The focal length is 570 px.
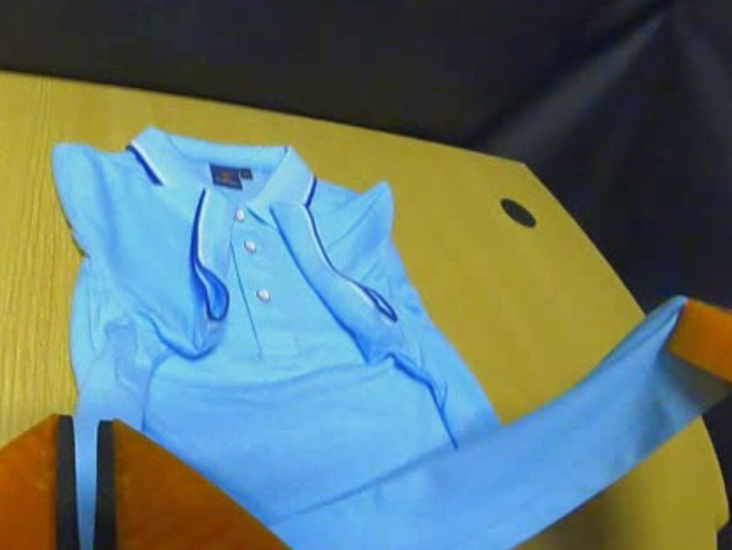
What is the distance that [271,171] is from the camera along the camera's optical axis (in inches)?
18.44

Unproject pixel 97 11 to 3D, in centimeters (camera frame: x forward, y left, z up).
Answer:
(39.9, 21.7, 26.5)

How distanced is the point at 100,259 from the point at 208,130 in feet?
0.766

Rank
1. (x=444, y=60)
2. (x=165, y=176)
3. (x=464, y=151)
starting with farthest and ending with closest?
(x=464, y=151) → (x=444, y=60) → (x=165, y=176)

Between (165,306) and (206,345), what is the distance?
0.038m

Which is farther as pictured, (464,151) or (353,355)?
(464,151)

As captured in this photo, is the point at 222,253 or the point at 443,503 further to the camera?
the point at 222,253

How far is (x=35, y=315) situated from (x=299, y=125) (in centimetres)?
38.7

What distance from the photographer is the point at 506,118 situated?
2.486 feet

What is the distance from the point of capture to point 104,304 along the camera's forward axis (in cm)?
28.2

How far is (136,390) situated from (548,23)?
0.681 metres

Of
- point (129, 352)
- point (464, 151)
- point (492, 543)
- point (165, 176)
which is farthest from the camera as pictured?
point (464, 151)

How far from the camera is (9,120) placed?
14.33 inches

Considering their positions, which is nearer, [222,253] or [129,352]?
[129,352]

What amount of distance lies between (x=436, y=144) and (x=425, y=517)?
52.1 cm

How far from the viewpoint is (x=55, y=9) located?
1.244 ft

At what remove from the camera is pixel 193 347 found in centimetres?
29.4

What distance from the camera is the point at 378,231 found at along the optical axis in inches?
18.06

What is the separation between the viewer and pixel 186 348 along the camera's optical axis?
11.55 inches

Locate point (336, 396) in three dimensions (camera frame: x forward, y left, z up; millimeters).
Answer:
(336, 14, -82)

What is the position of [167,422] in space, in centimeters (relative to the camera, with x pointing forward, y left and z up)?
(26.5, 9.4, -8.7)

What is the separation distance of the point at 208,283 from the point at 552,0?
0.599m

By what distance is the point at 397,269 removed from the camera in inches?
17.47
